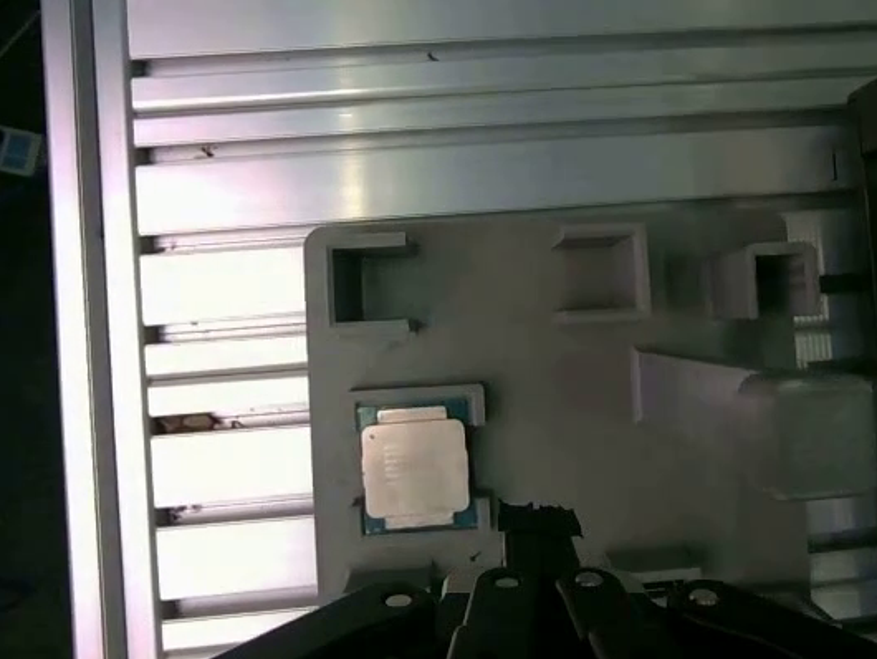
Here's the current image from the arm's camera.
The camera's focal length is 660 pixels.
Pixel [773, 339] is 0.0 cm above the table.
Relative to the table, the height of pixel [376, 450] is 1.7 cm.
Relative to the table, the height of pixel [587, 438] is 0.0 cm.
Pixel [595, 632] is 19.5 cm above the table.
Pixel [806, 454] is 14.1 cm above the table.
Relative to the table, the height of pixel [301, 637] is 19.3 cm.
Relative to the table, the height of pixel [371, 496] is 1.6 cm.
